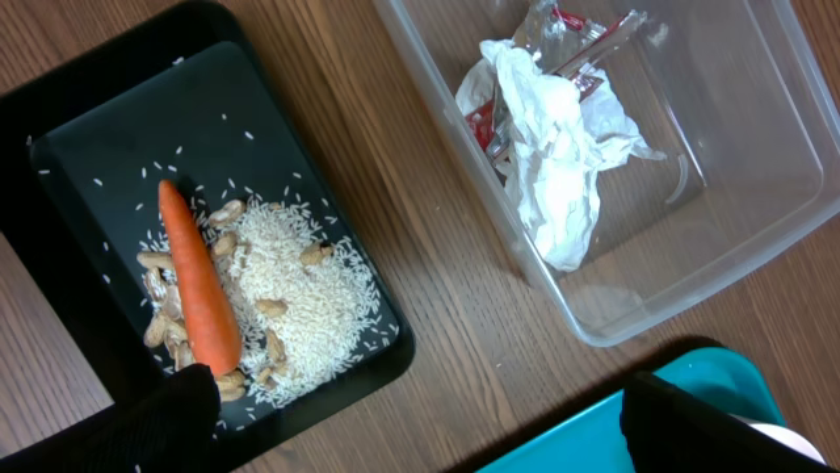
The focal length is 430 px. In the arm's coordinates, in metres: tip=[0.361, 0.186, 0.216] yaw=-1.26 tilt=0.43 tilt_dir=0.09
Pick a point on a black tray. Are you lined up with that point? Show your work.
Black tray: at (100, 120)
Where the gripper would land: (388, 271)
Error right in the picture ~ -0.199 m
Error up in the picture ~ 0.105 m
Picture right, in the arm's axes = (cos(yaw), sin(yaw)) = (cos(-1.26), sin(-1.26)) = (0.306, -0.952)
Picture up, in the arm's axes = (-sin(yaw), cos(yaw)) = (0.952, 0.306)
Move = error right * picture right + error up * picture up = -0.199 * (0.306, -0.952) + 0.105 * (0.952, 0.306) = (0.039, 0.222) m
New position = tip + move = (0.361, 0.186) + (0.039, 0.222) = (0.400, 0.408) m
Length of the move = sqrt(0.039**2 + 0.222**2) = 0.225 m
Lined up (within 0.02 m)? 0.225 >= 0.02, so no
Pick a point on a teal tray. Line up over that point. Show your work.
Teal tray: at (582, 446)
Where the gripper would land: (388, 271)
Error right in the picture ~ 0.151 m
Error up in the picture ~ -0.137 m
Picture right, in the arm's axes = (cos(yaw), sin(yaw)) = (cos(-1.26), sin(-1.26)) = (0.306, -0.952)
Picture up, in the arm's axes = (-sin(yaw), cos(yaw)) = (0.952, 0.306)
Move = error right * picture right + error up * picture up = 0.151 * (0.306, -0.952) + (-0.137) * (0.952, 0.306) = (-0.084, -0.186) m
New position = tip + move = (0.361, 0.186) + (-0.084, -0.186) = (0.277, 0.000) m
Length of the move = sqrt((-0.084)**2 + (-0.186)**2) = 0.204 m
Lined up to begin with (within 0.02 m)? 0.204 >= 0.02, so no
